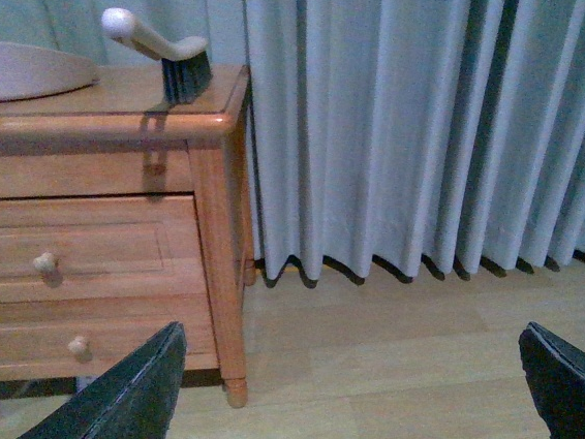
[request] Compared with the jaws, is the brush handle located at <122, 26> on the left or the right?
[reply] Should be left.
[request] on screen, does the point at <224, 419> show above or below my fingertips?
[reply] In the photo, the point at <224, 419> is below the fingertips.
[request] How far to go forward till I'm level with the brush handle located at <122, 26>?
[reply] Approximately 36.4 centimeters.
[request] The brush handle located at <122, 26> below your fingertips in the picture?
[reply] No.
